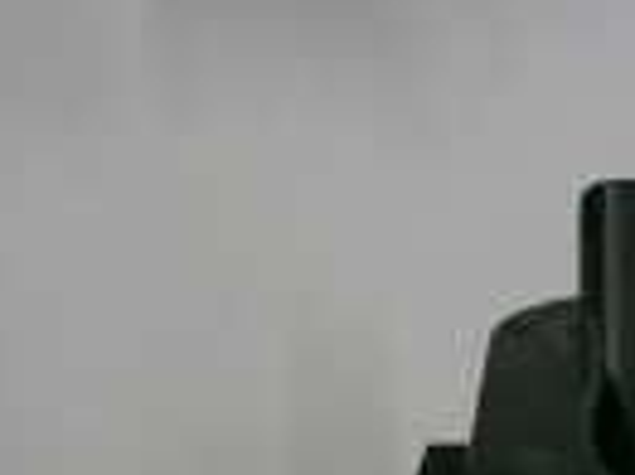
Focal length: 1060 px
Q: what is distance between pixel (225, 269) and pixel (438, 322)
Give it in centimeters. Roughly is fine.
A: 5
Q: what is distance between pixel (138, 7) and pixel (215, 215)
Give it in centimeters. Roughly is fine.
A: 7
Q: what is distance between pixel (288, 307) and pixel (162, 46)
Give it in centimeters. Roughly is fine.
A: 9
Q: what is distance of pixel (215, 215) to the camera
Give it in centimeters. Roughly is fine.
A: 24
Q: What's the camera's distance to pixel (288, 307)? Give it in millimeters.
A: 221
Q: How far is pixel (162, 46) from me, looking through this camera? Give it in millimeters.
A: 275
